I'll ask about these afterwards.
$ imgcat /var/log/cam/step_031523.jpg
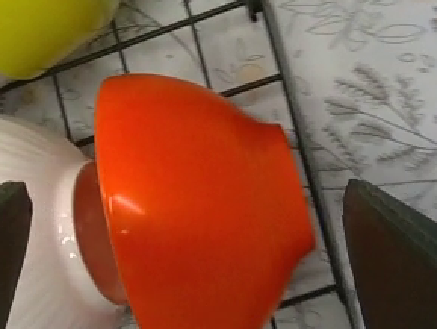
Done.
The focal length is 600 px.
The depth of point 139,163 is 6.8 inches.
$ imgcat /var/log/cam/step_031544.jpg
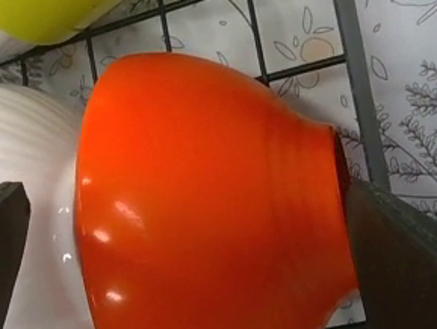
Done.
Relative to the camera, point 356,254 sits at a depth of 5.8 inches.
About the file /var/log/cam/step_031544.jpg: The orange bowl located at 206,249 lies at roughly 5.4 inches from the camera.
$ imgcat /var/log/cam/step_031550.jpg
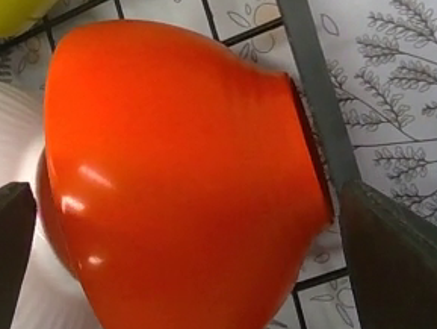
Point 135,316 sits 5.7 inches from the camera.
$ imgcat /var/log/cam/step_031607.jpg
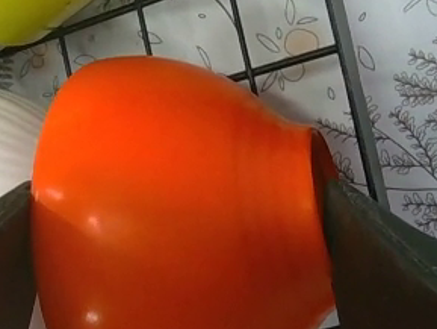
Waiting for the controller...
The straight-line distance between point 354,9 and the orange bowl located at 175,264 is 5.2 inches.
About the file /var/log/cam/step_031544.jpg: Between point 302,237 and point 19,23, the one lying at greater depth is point 19,23.
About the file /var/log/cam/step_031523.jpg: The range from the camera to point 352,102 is 10.5 inches.
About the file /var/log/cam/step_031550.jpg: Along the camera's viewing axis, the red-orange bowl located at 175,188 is 5.5 inches out.
